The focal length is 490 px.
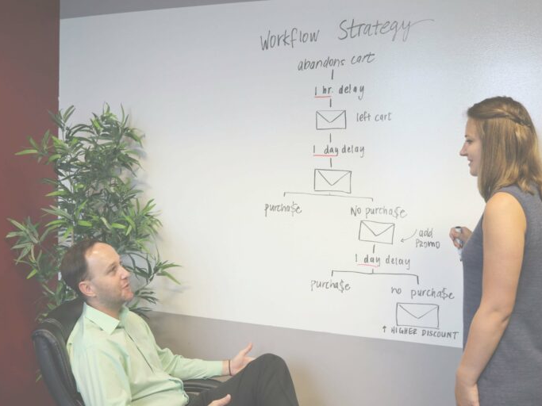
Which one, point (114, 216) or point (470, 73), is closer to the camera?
point (470, 73)

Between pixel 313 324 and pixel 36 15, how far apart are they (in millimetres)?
2169

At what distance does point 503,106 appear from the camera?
135cm

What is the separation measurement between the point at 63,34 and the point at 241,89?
3.73ft

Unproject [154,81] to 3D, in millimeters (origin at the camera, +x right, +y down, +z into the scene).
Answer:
(-614, -642, 2580)

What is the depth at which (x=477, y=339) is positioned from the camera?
1313 mm

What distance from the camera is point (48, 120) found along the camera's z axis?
2.71m

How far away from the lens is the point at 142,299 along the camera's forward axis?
2.67m

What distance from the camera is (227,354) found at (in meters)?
2.51

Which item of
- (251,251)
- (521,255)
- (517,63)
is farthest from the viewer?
(251,251)

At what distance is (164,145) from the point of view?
8.46 ft

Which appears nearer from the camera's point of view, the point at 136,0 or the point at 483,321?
the point at 483,321

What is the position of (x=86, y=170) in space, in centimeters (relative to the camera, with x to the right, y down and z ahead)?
(-93, -16, 248)

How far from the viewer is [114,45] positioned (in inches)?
105

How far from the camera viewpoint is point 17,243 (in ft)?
7.94

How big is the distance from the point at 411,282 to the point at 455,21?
1.13m

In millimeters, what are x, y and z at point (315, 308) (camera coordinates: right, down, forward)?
(211, 499, 2312)

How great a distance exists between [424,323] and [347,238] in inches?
19.9

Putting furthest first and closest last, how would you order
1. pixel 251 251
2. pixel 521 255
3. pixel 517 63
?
pixel 251 251, pixel 517 63, pixel 521 255

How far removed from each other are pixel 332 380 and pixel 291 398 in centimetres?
48

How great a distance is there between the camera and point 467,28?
2.03 metres

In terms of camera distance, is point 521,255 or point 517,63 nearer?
point 521,255

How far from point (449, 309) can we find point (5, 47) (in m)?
2.45
